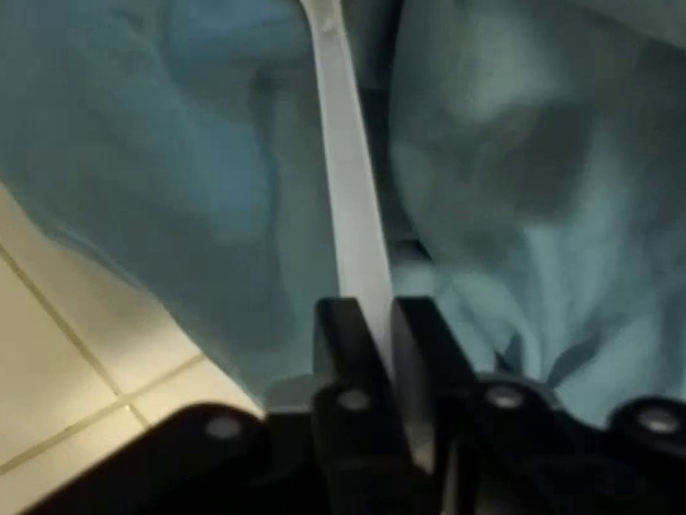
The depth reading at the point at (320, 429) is 4.8 inches.
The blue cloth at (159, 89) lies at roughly 7.1 inches from the camera.
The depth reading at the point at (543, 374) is 9.1 inches.
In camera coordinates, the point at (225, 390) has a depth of 9.9 inches.
